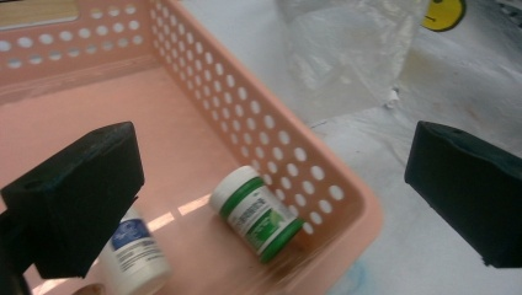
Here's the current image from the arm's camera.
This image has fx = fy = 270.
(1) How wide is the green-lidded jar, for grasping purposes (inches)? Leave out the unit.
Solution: 1.3
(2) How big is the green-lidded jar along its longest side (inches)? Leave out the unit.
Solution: 2.2
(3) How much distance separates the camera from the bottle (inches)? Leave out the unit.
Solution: 5.6
